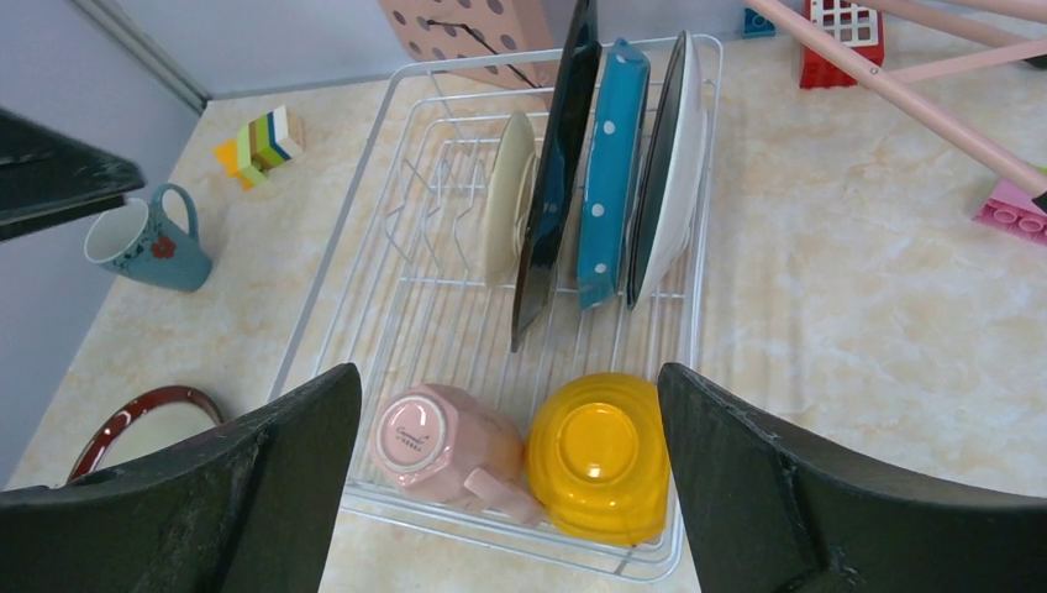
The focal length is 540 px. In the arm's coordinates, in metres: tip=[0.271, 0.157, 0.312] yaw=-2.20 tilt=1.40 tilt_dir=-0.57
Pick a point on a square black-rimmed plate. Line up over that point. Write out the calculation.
Square black-rimmed plate: pixel (579, 62)
Spot straight below the gripper: (623, 503)
Gap right in the image: about 0.017 m, ignoring height (the point only appears left of the landing spot because of the viewpoint)
Gap up in the image: about 0.218 m
Image right, in the arm's axes = (cos(yaw), sin(yaw)) = (cos(-2.20), sin(-2.20)) = (-0.589, -0.808)
Image up, in the arm's axes = (-sin(yaw), cos(yaw)) = (0.808, -0.589)
Move = gap right * image right + gap up * image up = 0.017 * (-0.589, -0.808) + 0.218 * (0.808, -0.589) = (0.166, -0.142) m
Goal = tip + move = (0.271, 0.157) + (0.166, -0.142) = (0.437, 0.015) m
Length of the move = sqrt(0.166^2 + (-0.142)^2) = 0.218 m
Already lined up (within 0.02 m)? 0.218 >= 0.02, so no
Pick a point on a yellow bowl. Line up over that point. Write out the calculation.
Yellow bowl: pixel (598, 456)
Spot straight below the gripper: (623, 503)
Gap right in the image: about -0.013 m
Gap up in the image: about 0.029 m
Image right, in the arm's axes = (cos(yaw), sin(yaw)) = (cos(-2.20), sin(-2.20)) = (-0.589, -0.808)
Image up, in the arm's axes = (-sin(yaw), cos(yaw)) = (0.808, -0.589)
Move = gap right * image right + gap up * image up = -0.013 * (-0.589, -0.808) + 0.029 * (0.808, -0.589) = (0.031, -0.007) m
Goal = tip + move = (0.271, 0.157) + (0.031, -0.007) = (0.302, 0.150) m
Length of the move = sqrt(0.031^2 + (-0.007)^2) = 0.032 m
Already lined up (within 0.02 m)? 0.032 >= 0.02, so no
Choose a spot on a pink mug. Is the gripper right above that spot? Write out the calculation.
Pink mug: pixel (445, 441)
Spot straight below the gripper: (623, 503)
Gap right in the image: about -0.095 m
Gap up in the image: about 0.030 m
Image right, in the arm's axes = (cos(yaw), sin(yaw)) = (cos(-2.20), sin(-2.20)) = (-0.589, -0.808)
Image up, in the arm's axes = (-sin(yaw), cos(yaw)) = (0.808, -0.589)
Move = gap right * image right + gap up * image up = -0.095 * (-0.589, -0.808) + 0.030 * (0.808, -0.589) = (0.080, 0.059) m
Goal = tip + move = (0.271, 0.157) + (0.080, 0.059) = (0.351, 0.216) m
Length of the move = sqrt(0.080^2 + 0.059^2) = 0.099 m
Lined up (within 0.02 m)? 0.099 >= 0.02, so no
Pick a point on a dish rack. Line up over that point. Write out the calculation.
Dish rack: pixel (405, 315)
Spot straight below the gripper: (623, 503)
Gap right in the image: about -0.207 m
Gap up in the image: about 0.197 m
Image right, in the arm's axes = (cos(yaw), sin(yaw)) = (cos(-2.20), sin(-2.20)) = (-0.589, -0.808)
Image up, in the arm's axes = (-sin(yaw), cos(yaw)) = (0.808, -0.589)
Move = gap right * image right + gap up * image up = -0.207 * (-0.589, -0.808) + 0.197 * (0.808, -0.589) = (0.281, 0.051) m
Goal = tip + move = (0.271, 0.157) + (0.281, 0.051) = (0.552, 0.208) m
Length of the move = sqrt(0.281^2 + 0.051^2) = 0.286 m
Already lined up (within 0.02 m)? 0.286 >= 0.02, so no
